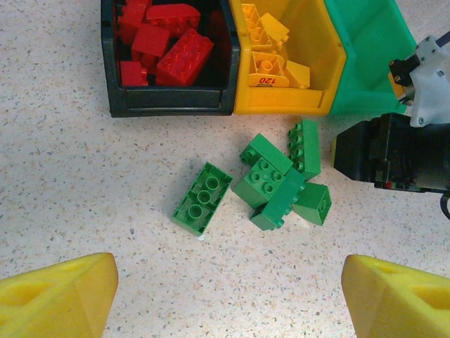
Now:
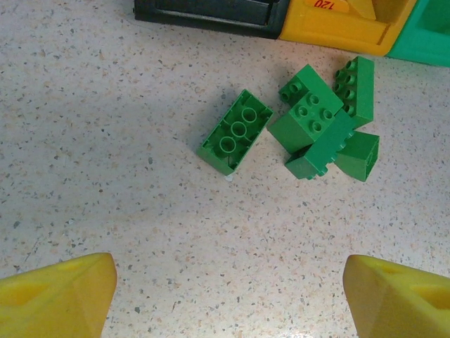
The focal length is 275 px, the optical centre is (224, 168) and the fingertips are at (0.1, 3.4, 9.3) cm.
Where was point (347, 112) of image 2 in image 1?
[297, 168]
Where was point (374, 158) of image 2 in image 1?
[328, 203]
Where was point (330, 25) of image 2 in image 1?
[273, 99]
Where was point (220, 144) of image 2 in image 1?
[189, 212]
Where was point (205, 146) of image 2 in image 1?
[177, 214]
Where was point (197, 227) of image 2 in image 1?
[176, 285]
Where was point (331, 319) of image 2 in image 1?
out of view
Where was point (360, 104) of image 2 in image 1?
[307, 161]
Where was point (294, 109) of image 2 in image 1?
[249, 175]
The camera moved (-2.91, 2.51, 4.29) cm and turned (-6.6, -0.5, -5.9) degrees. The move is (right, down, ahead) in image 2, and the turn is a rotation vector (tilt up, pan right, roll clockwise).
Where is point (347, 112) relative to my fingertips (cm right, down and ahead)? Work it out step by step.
In image 1: (297, 168)
Lens distortion: small
With the camera's turn undone = (297, 168) rotated by (6.6, 0.5, 5.9) degrees = (301, 144)
Disparity in x = 301 - 347 = -46 px
Pixels from centre = 301 - 224 = 77 px
Depth = (focal length · move right - pixels from centre · move ahead) / disparity = (275 · (-2.91) - 77 · 4.29) / (-46) = (-800.25 - 330.33) / (-46) = -1130.58 / (-46) = 24.6 cm
Right of the camera = (x - centre x) · depth / focal length = (347 - 224) · 24.6 / 275 = 11.0 cm
Down from the camera = (y - centre y) · depth / focal length = (112 - 168) · 24.6 / 275 = -5.0 cm
Offset = (right, down, depth) - fingertips = (11.0, -5.0, 24.6) - (0.1, 3.4, 9.3) = (10.9, -8.4, 15.3) cm
Between the fingers? no
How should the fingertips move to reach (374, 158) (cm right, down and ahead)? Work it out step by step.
In image 1: (328, 203)
Lens distortion: small
With the camera's turn undone = (328, 203) rotated by (6.6, 0.5, 5.9) degrees = (327, 182)
Disparity in x = 327 - 374 = -47 px
Pixels from centre = 327 - 224 = 103 px
Depth = (focal length · move right - pixels from centre · move ahead) / disparity = (275 · (-2.91) - 103 · 4.29) / (-47) = (-800.25 - 441.87) / (-47) = -1242.12 / (-47) = 26.4 cm
Right of the camera = (x - centre x) · depth / focal length = (374 - 224) · 26.4 / 275 = 14.4 cm
Down from the camera = (y - centre y) · depth / focal length = (158 - 168) · 26.4 / 275 = -1.0 cm
Offset = (right, down, depth) - fingertips = (14.4, -1.0, 26.4) - (0.1, 3.4, 9.3) = (14.3, -4.4, 17.1) cm
Between the fingers? no
